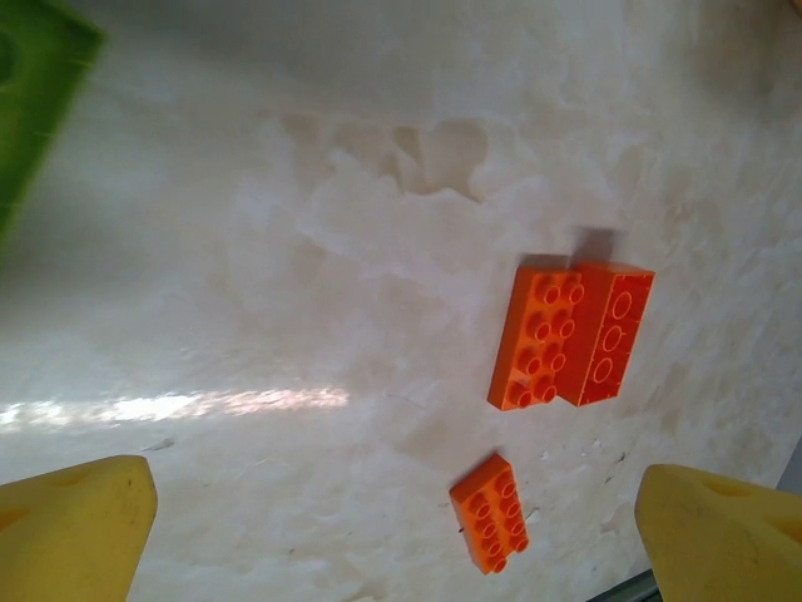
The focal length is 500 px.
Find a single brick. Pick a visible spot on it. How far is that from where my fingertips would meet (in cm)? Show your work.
Where the fingertips would meet: at (396, 485), depth ~ 9.4 cm
Single brick: at (491, 512), depth ~ 23.7 cm
Forward = object depth - fingertip depth = 23.7 - 9.4 = 14.3 cm
Right of the fingertips ~ 4.7 cm
Down from the fingertips ~ 6.6 cm
Distance = sqrt(forward**2 + right**2 + down**2) = sqrt(14.3**2 + 4.7**2 + 6.6**2) = 16.4 cm
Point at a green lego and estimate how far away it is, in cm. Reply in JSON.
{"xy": [31, 100], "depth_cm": 9.7}
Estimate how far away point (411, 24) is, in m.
0.146
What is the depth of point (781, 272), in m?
0.360
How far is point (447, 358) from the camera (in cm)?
20.1
